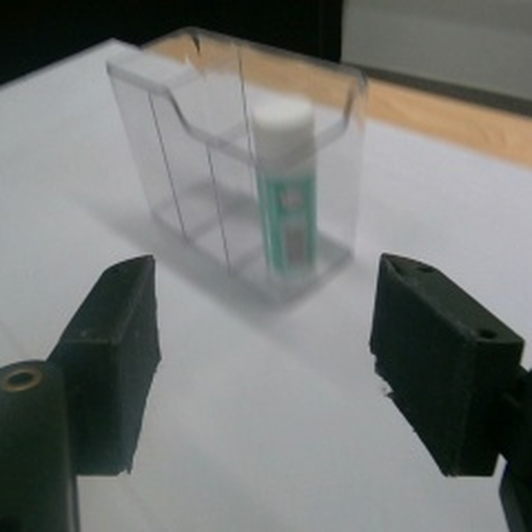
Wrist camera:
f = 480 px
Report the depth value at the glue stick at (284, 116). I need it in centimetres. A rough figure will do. Around 24 centimetres
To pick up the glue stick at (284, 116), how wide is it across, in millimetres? Around 26 millimetres
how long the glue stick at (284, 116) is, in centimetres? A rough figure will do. Around 9 centimetres
